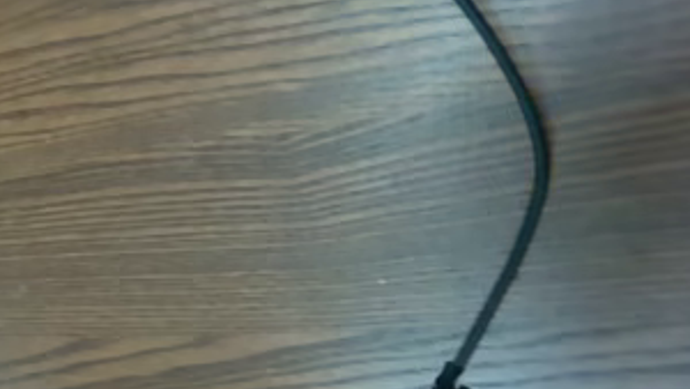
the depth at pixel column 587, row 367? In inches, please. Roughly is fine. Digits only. 12
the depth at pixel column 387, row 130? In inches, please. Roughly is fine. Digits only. 12
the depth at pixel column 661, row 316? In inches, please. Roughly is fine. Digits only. 12
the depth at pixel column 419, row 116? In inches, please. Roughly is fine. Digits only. 12
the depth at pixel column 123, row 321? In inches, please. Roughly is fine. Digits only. 15
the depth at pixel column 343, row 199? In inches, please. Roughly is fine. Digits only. 13
